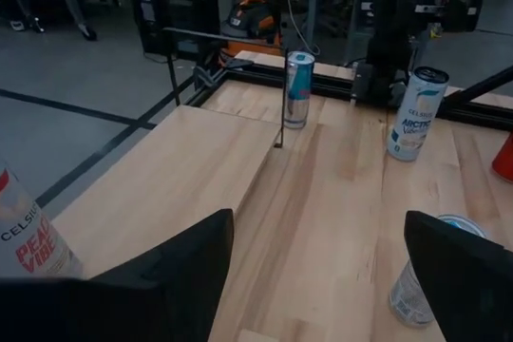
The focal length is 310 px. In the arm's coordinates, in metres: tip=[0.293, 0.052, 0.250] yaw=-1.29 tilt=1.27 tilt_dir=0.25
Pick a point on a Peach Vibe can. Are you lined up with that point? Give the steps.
Peach Vibe can: pixel (22, 238)
Going straight down, the gripper lands: below the image
Offset right in the image: about -0.220 m
Offset up in the image: about 0.084 m
Image right, in the arm's axes = (cos(yaw), sin(yaw)) = (cos(-1.29), sin(-1.29)) = (0.277, -0.961)
Image up, in the arm's axes = (-sin(yaw), cos(yaw)) = (0.961, 0.277)
Move = offset right * image right + offset up * image up = -0.220 * (0.277, -0.961) + 0.084 * (0.961, 0.277) = (0.020, 0.235) m
Target = tip + move = (0.293, 0.052) + (0.020, 0.235) = (0.313, 0.287) m
Distance to move = sqrt(0.020^2 + 0.235^2) = 0.236 m
Lined up (within 0.02 m)? 0.236 >= 0.02, so no
